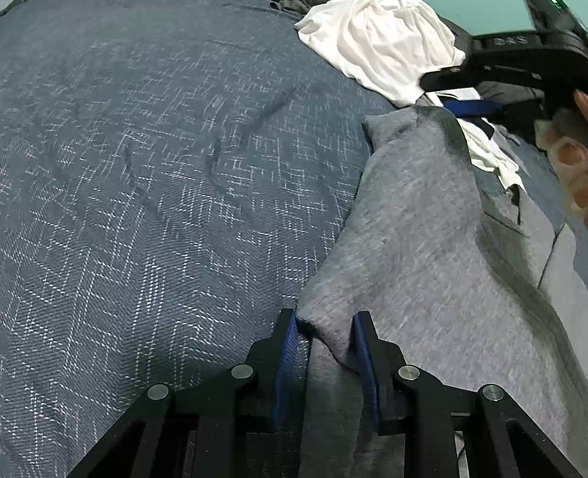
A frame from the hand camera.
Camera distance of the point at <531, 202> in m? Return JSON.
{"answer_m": 0.306}
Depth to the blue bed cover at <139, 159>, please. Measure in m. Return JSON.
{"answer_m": 0.138}
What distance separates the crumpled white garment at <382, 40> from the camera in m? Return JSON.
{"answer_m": 0.346}
